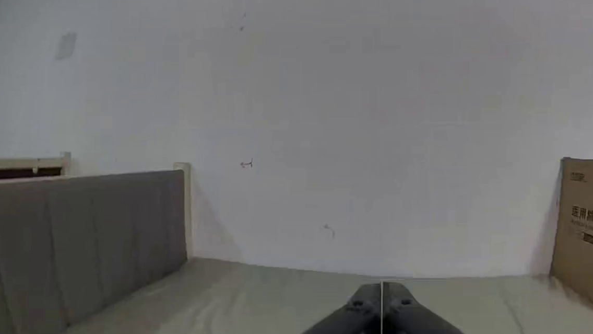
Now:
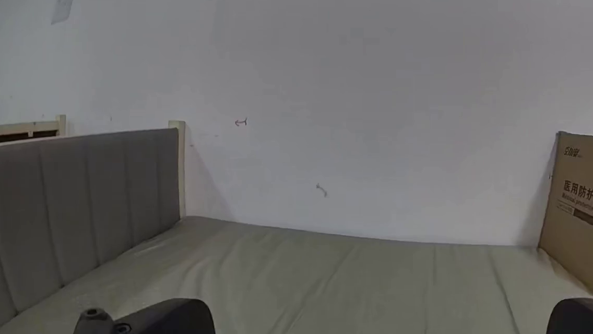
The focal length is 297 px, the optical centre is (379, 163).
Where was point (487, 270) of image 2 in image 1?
[499, 302]
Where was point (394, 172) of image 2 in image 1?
[402, 209]
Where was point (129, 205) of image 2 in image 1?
[136, 246]
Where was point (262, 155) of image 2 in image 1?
[269, 196]
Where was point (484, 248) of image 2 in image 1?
[495, 279]
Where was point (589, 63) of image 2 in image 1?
[588, 86]
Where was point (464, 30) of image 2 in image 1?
[464, 64]
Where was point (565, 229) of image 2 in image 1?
[576, 254]
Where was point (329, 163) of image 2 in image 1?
[335, 203]
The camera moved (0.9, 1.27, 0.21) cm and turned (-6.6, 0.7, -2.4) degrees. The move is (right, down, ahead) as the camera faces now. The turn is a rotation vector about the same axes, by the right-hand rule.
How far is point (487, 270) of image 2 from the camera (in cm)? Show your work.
Match in image 1: (499, 302)
Lens distortion: too large to triangulate
Estimated depth ≈ 88.7 cm
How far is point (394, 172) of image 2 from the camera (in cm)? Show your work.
Match in image 1: (402, 209)
Lens distortion: small
Corrected for the turn = (402, 209) rotated by (6.6, -0.7, 2.4) degrees = (397, 175)
Disparity in x = 397 − 394 = 3 px, too small to triangulate
Estimated depth ≈ 108.5 cm
